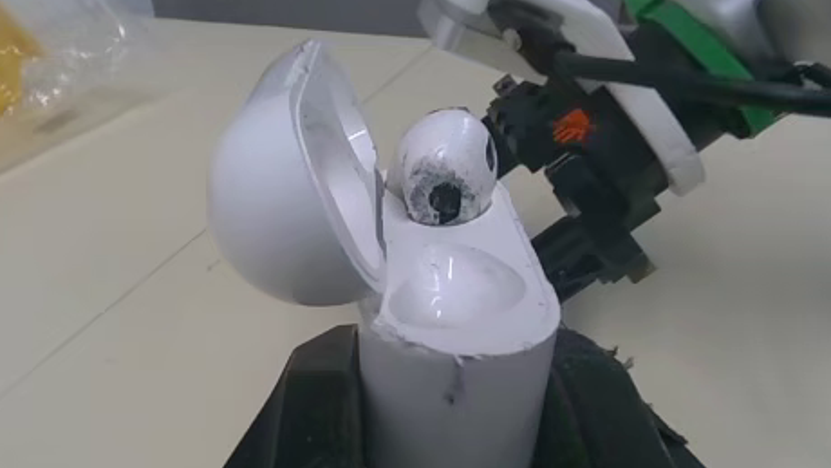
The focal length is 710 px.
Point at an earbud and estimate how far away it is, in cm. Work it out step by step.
Pixel: (445, 167)
Opposite edges: (392, 167), (497, 167)
Size in the image = 497 - 392 = 105 px
True size ~ 1.3 cm
Depth = focal length * true size / size in the image = 710 * 1.3 / 105 = 8.8 cm
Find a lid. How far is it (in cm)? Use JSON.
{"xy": [297, 183], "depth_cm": 7.0}
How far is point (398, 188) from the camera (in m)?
0.086
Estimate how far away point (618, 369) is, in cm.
7.7
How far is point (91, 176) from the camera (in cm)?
41.1
